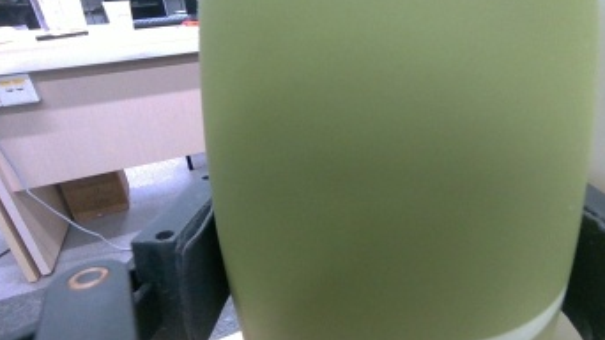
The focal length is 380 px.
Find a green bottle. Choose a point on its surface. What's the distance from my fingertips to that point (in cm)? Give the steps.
Where the fingertips would meet: pixel (386, 181), depth ≈ 11.2 cm
Green bottle: pixel (400, 59), depth ≈ 4.7 cm
Forward = object depth − fingertip depth = 4.7 − 11.2 = -6.5 cm
Right of the fingertips ≈ -0.4 cm
Down from the fingertips ≈ -1.9 cm
Distance = √(forward² + right² + down²) = √((-6.5)² + (-0.4)² + (-1.9)²) = 6.8 cm
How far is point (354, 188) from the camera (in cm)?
5.3
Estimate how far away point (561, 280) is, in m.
0.07
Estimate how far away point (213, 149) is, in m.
0.06
